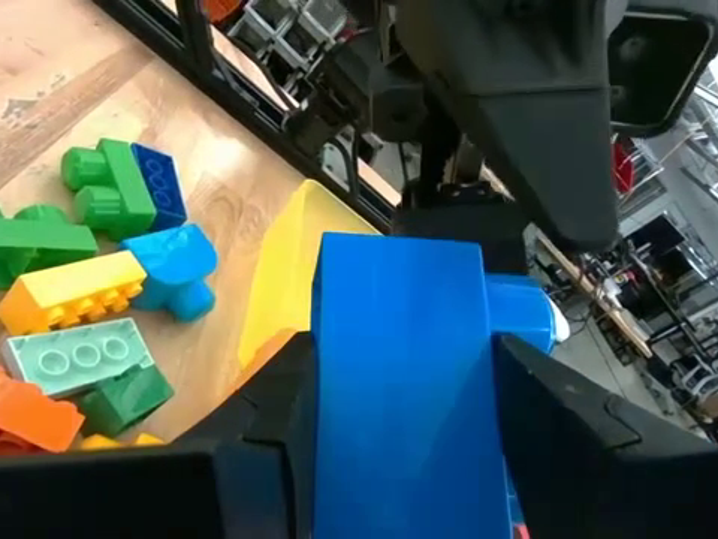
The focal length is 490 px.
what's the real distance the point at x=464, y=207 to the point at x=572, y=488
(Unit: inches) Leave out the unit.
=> 4.8
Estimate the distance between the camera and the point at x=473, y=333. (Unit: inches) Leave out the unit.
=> 3.9
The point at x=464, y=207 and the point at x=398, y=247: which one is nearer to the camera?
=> point at x=398, y=247
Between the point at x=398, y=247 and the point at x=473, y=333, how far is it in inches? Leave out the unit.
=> 0.9
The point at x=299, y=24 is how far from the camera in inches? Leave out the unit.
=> 77.4
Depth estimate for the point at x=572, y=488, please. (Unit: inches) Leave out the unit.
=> 2.8
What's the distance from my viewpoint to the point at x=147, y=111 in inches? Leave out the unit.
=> 16.7
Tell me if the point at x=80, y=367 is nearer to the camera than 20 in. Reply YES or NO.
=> YES
